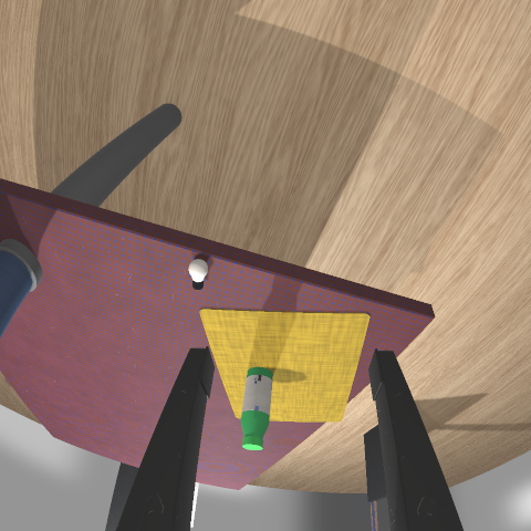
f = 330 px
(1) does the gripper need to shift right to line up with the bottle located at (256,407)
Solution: no
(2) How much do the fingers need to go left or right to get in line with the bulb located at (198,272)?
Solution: 10.9 centimeters to the left
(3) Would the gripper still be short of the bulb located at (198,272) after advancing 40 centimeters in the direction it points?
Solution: no
